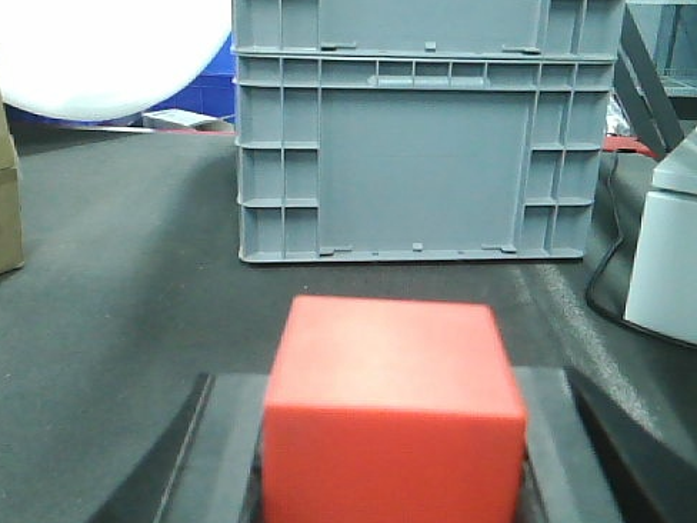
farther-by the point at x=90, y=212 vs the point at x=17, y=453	0.438 m
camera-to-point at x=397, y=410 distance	0.086 m
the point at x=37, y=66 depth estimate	1.171 m
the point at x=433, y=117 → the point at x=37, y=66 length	0.757 m
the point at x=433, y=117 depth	0.733 m
